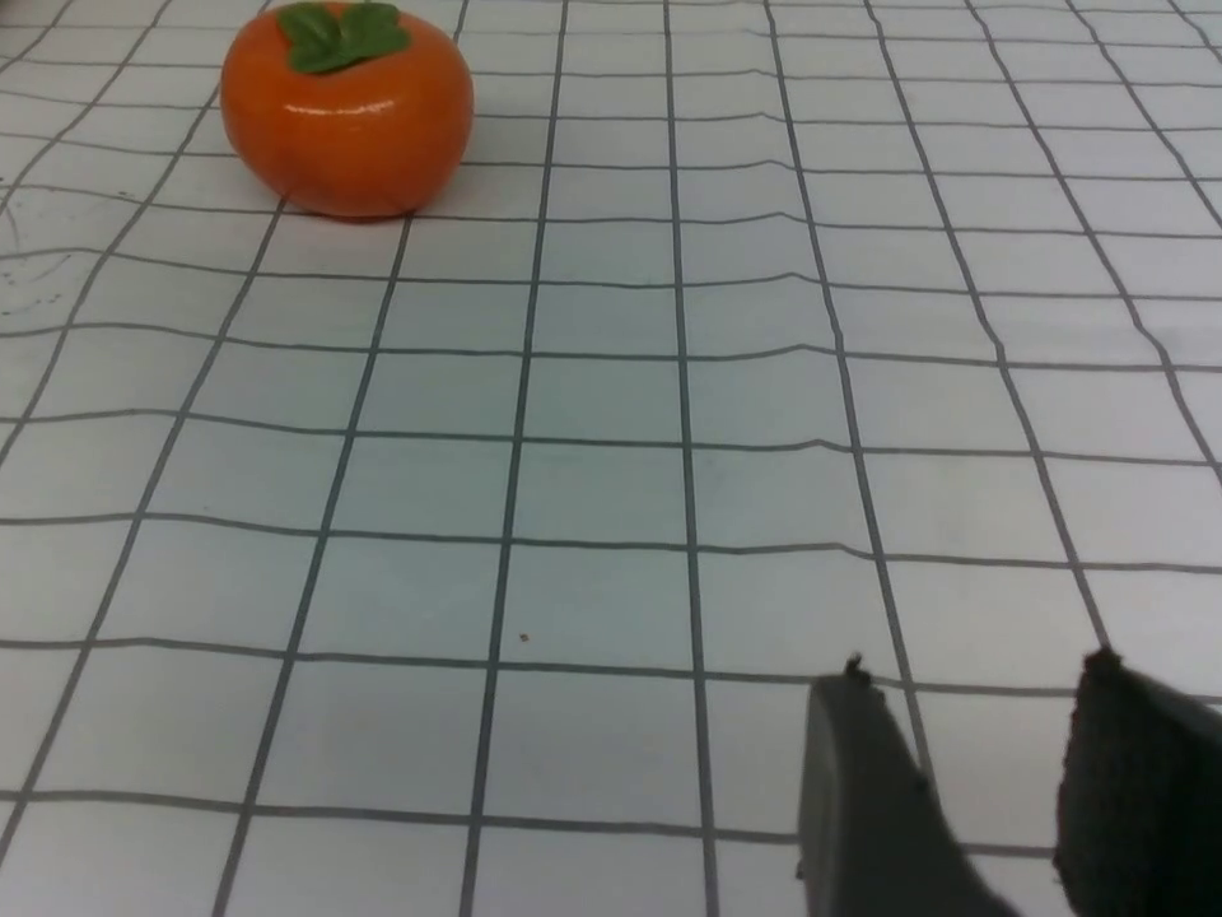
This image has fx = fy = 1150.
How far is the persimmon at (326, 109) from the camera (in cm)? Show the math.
Physical span ≈ 8.3 cm
Endpoints: (223, 109), (471, 109)
Apparent span = 471 − 223 = 248 px
Distance = focal length × physical span ÷ apparent span = 1150 × 8.3 ÷ 248 = 38.5 cm
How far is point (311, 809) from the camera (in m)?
0.244
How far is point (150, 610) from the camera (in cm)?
28.4
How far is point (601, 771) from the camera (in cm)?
25.0
